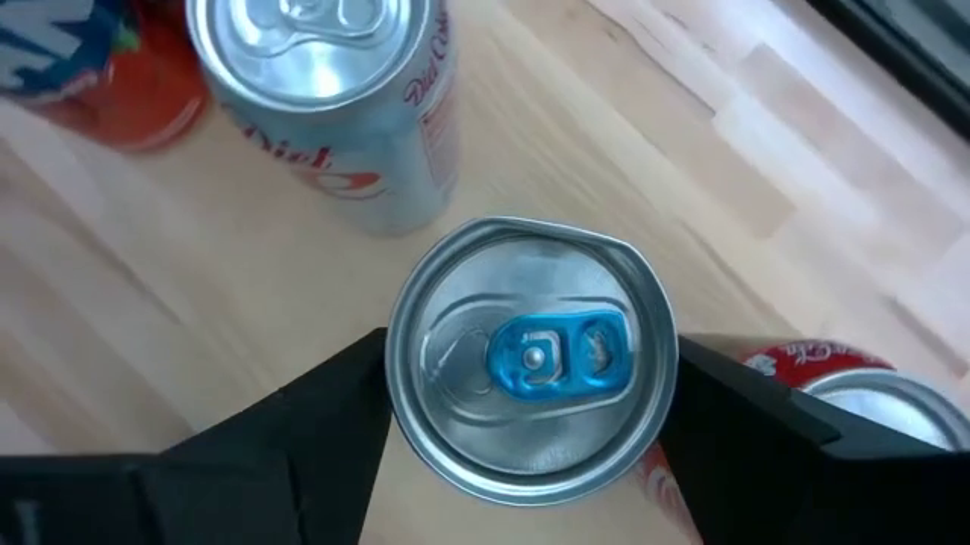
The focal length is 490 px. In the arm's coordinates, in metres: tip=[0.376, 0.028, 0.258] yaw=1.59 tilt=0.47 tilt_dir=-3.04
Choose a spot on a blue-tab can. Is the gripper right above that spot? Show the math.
Blue-tab can: at (529, 356)
Where the gripper would land: (534, 355)
Gap right in the picture ~ -0.002 m
Gap up in the picture ~ 0.001 m
Picture right, in the arm's axes = (cos(yaw), sin(yaw)) = (cos(1.59), sin(1.59)) = (-0.019, 1.000)
Picture up, in the arm's axes = (-sin(yaw), cos(yaw)) = (-1.000, -0.019)
Move = gap right * picture right + gap up * picture up = -0.002 * (-0.019, 1.000) + 0.001 * (-1.000, -0.019) = (-0.001, -0.002) m
Goal = tip + move = (0.376, 0.028) + (-0.001, -0.002) = (0.375, 0.026) m
Distance to move = sqrt((-0.001)**2 + (-0.002)**2) = 0.002 m
Lined up (within 0.02 m)? 0.002 < 0.02, so yes
